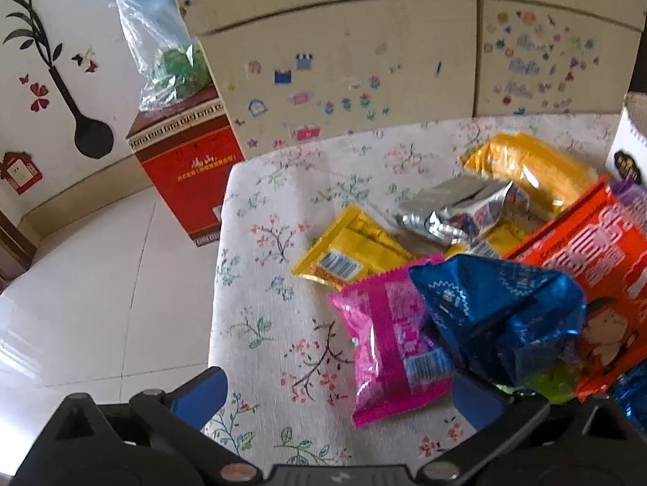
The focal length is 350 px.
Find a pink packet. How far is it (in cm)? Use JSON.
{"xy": [402, 370], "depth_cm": 17.2}
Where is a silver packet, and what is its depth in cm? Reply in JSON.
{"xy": [458, 210], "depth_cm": 20.7}
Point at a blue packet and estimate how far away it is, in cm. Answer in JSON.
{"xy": [507, 320], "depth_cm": 11.5}
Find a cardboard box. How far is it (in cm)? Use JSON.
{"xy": [185, 145], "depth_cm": 50.0}
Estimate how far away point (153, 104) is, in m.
0.473
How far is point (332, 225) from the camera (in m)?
0.250
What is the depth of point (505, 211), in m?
0.215
